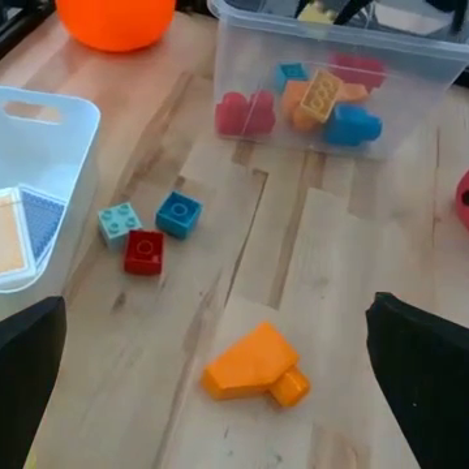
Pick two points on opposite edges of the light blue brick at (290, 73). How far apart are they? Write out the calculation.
True size ≈ 2.9 cm
Opposite edges: (274, 82), (303, 67)
Apparent size = √((303 - 274)² + (82 - 67)²) = 33 px
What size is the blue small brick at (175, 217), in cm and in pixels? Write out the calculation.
True size ≈ 3.9 cm
Opposite edges: (168, 233), (187, 197)
Apparent size = √((187 - 168)² + (233 - 197)²) = 41 px
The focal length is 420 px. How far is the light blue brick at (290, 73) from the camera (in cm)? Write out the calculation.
Distance = focal length × true size / apparent size = 420 × 2.9 / 33 = 36.9 cm
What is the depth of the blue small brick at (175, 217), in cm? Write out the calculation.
Distance = focal length × true size / apparent size = 420 × 3.9 / 41 = 40.0 cm
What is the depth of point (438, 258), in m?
0.41
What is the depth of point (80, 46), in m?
0.56
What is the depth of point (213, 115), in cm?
49.9
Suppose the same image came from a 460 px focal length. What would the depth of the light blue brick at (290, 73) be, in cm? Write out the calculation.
Distance = focal length × true size / apparent size = 460 × 2.9 / 33 = 40.4 cm
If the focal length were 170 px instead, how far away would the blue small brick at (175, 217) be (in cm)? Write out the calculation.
Distance = focal length × true size / apparent size = 170 × 3.9 / 41 = 16.2 cm
